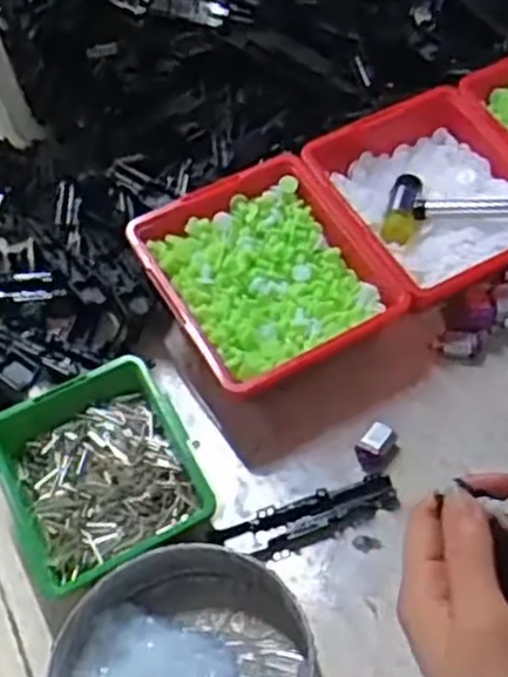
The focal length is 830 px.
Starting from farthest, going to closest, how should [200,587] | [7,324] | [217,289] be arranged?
1. [7,324]
2. [217,289]
3. [200,587]

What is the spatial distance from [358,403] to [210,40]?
1.203ft

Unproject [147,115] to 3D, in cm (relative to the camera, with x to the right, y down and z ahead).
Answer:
(-9.0, -18.9, 72.1)

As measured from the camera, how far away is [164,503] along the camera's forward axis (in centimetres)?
50.4

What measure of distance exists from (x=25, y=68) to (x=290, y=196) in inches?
10.19

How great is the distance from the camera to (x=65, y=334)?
2.081ft

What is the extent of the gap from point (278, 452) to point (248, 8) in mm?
430

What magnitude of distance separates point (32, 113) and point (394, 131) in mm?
308

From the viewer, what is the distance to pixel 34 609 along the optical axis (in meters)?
0.507

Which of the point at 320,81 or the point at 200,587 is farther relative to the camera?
the point at 320,81

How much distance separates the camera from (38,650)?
489 mm

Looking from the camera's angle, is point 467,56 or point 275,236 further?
point 467,56

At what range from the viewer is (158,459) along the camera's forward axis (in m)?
0.520

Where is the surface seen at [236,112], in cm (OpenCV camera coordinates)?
(-1.5, -19.7, 73.5)

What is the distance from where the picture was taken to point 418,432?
54.9 cm

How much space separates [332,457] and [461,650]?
25.8cm

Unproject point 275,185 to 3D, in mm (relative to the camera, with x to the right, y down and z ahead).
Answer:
(17, -116, 639)

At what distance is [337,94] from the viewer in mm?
733

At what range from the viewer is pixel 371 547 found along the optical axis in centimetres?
50.4

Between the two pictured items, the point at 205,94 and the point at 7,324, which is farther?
the point at 205,94

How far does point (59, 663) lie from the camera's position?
1.498 ft

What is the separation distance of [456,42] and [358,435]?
1.371 ft

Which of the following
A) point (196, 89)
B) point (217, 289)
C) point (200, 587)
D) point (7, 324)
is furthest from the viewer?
point (196, 89)
